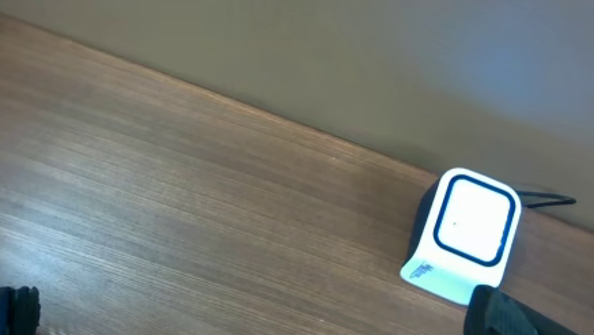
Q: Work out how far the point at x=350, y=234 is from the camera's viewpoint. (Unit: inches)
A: 21.1
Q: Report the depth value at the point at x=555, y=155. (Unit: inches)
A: 20.7
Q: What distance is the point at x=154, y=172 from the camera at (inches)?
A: 20.6
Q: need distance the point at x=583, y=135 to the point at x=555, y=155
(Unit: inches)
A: 1.6
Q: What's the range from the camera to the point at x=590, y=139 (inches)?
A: 19.5
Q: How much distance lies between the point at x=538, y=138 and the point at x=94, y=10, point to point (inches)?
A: 22.0
